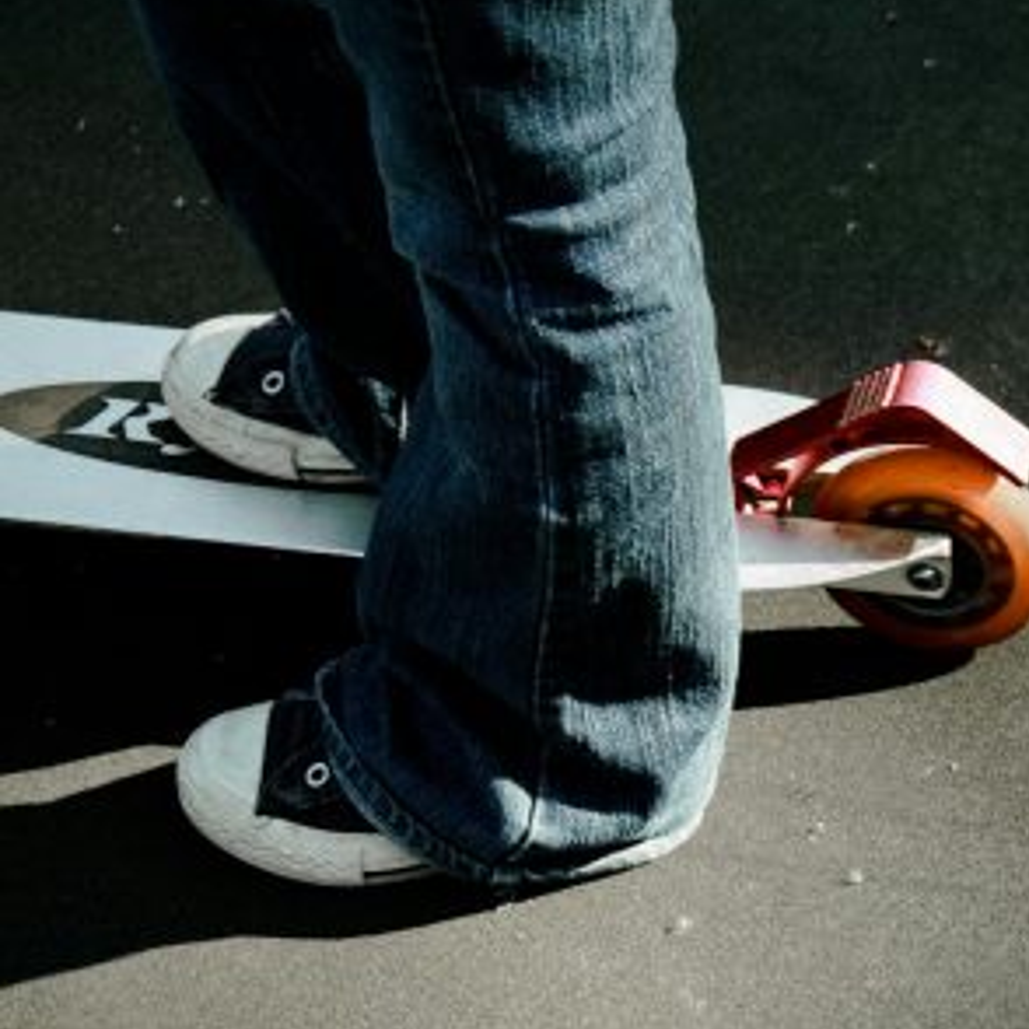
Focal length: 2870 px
Q1. the canvas sneaker seen at 281,799 broader than 0.1 metres
Return a boolean.
A1. false

Q2. What's the camera's distance to the canvas sneaker seen at 281,799 (m)?
A2. roughly 1.28 metres

